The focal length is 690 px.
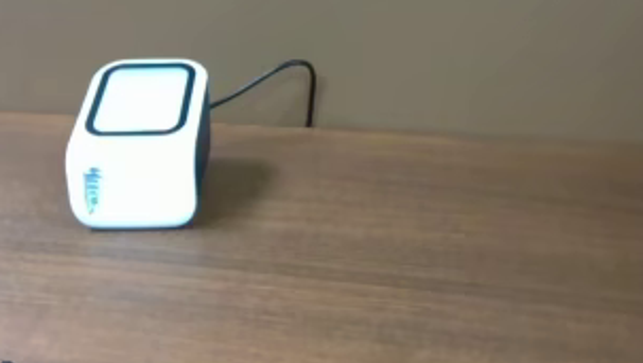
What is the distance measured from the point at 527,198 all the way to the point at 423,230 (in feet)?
0.308

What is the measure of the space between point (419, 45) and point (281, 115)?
0.483 ft

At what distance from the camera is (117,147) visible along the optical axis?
47.5 cm

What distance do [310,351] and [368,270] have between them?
8.1 cm

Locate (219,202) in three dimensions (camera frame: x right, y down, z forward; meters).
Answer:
(-0.076, 0.016, 0.526)

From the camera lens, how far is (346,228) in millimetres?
487

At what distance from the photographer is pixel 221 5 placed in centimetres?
61.0

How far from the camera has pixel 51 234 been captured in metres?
0.494

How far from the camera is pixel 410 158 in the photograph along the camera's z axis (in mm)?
583

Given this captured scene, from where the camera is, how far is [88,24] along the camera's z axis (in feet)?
2.113

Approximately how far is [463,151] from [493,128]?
0.051 metres

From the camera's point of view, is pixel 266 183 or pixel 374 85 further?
pixel 374 85

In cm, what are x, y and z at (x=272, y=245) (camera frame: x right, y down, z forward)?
(-3.2, 4.3, 47.1)

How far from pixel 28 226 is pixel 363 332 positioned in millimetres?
264

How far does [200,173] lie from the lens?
50.3 centimetres

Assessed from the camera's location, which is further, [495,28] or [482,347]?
[495,28]

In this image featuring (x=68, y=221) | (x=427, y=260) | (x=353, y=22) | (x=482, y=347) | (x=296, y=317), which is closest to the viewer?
(x=482, y=347)

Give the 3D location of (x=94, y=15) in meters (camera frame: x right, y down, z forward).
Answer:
(-0.208, -0.153, 0.638)

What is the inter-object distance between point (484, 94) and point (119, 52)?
0.341m

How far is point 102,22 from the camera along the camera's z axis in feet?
2.100

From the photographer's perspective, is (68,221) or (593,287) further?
(68,221)

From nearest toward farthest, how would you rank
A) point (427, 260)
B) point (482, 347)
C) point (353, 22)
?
point (482, 347)
point (427, 260)
point (353, 22)

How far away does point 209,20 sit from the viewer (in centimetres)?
61.9
